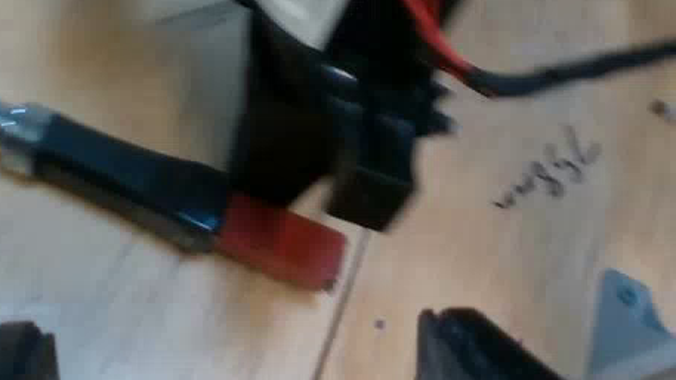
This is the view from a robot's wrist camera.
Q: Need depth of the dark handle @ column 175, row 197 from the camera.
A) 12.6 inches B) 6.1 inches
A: A
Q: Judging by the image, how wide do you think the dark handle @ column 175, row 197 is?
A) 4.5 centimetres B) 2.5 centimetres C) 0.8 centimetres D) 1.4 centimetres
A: B
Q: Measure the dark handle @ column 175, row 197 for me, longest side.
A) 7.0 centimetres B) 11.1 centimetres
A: A
